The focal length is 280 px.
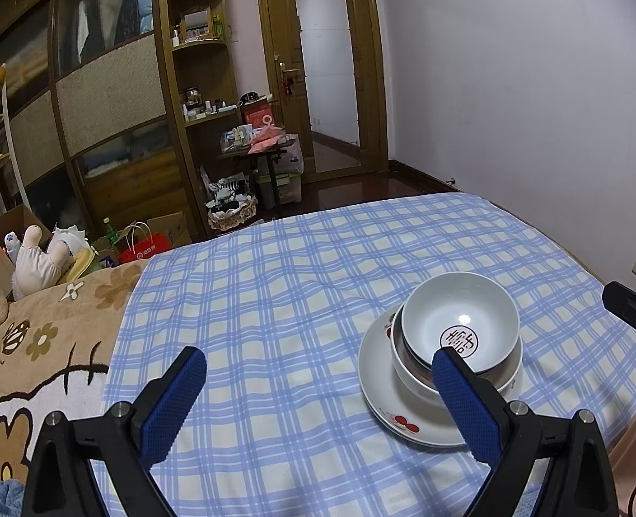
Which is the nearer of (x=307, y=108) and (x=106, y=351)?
(x=106, y=351)

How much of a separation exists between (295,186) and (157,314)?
149.4cm

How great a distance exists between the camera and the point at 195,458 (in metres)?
0.22

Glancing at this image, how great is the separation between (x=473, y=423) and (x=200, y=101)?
5.668 ft

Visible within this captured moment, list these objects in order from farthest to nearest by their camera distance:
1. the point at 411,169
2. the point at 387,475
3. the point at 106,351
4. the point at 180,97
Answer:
the point at 411,169, the point at 180,97, the point at 106,351, the point at 387,475

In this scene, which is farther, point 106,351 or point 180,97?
point 180,97

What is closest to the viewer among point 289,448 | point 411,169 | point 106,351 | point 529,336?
point 289,448

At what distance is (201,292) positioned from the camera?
451 mm

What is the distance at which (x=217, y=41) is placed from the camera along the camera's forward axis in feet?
3.56

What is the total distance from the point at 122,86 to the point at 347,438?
1633 millimetres

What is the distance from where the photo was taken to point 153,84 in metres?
1.01

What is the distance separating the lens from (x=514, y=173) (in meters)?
1.14

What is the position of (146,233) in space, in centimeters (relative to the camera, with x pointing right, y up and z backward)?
(-76.7, 11.9, -107.4)

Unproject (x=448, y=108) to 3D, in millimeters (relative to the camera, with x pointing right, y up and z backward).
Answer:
(823, 962, -1449)

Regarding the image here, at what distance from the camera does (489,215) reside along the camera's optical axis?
1.855 ft

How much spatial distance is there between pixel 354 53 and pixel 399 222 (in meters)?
1.92

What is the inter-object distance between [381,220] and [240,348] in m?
0.39

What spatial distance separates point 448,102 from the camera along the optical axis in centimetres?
142.1

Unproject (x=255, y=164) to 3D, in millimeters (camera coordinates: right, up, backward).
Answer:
(-398, 605, -1695)

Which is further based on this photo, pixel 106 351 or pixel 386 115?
pixel 386 115

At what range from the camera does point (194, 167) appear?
51.83 inches

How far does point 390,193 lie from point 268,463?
1.93 meters

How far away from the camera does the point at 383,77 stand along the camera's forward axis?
1.87 meters
